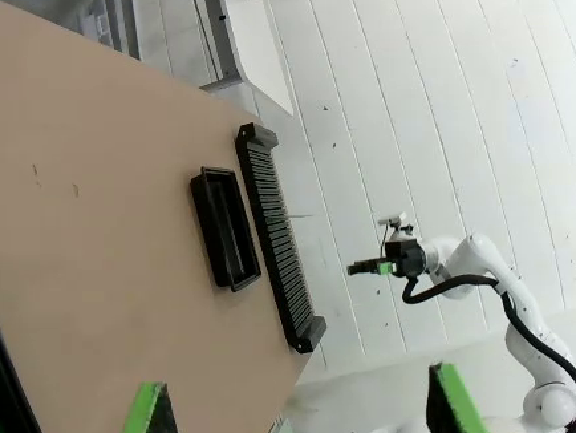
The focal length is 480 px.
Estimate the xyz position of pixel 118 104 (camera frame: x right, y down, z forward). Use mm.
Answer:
(-206, -136, 550)

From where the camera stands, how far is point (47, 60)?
427mm

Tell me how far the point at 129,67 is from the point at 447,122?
170.7cm

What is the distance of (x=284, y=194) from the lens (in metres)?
2.192

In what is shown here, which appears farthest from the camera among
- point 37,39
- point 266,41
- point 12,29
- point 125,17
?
point 125,17

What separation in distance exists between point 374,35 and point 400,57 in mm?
159

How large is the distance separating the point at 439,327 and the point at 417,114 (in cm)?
94.9

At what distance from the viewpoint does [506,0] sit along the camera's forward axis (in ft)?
6.303

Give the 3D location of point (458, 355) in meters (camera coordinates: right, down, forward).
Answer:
(0.755, 0.615, 1.982)

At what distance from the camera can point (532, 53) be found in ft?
6.254

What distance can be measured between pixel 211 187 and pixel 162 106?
153mm

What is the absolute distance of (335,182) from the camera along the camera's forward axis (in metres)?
2.145

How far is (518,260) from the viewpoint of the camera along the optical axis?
1.957 meters

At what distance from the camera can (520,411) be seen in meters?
1.889

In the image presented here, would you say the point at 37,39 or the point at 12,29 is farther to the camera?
the point at 37,39

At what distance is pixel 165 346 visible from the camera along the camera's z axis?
51.6 centimetres

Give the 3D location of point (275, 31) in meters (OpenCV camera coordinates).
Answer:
(-0.067, -0.887, 2.192)

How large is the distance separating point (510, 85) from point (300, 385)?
5.512 ft

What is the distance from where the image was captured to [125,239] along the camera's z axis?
1.647ft

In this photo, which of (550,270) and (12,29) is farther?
(550,270)

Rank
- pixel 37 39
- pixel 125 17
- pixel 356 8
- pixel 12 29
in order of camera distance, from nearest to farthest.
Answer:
1. pixel 12 29
2. pixel 37 39
3. pixel 356 8
4. pixel 125 17

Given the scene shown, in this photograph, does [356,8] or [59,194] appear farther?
[356,8]
